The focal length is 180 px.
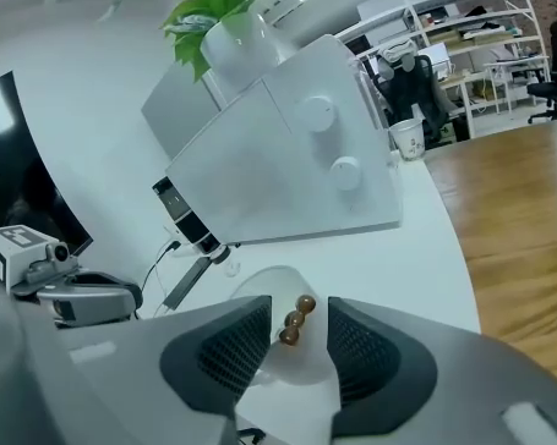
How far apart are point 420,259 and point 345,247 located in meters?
0.11

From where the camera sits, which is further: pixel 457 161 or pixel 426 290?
pixel 457 161

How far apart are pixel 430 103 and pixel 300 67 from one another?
1.74 m

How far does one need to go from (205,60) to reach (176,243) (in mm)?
646

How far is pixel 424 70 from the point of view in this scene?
0.91 metres

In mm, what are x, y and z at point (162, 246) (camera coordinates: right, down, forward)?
(-671, 141, 995)

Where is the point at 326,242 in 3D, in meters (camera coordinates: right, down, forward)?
(0.080, 0.035, 0.304)

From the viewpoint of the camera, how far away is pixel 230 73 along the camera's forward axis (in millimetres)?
193

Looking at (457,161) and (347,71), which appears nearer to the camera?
(347,71)

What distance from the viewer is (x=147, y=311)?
46.7 cm

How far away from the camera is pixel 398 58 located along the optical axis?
0.91 m

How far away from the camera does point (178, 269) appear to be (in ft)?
1.92

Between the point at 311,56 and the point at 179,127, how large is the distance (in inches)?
37.79

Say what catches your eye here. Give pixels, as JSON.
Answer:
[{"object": "slim spoon", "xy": [290, 319]}]

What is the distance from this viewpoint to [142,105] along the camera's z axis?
35.82 inches

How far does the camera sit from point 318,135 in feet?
0.66

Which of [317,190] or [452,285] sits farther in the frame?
[317,190]

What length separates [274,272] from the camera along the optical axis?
0.554ft
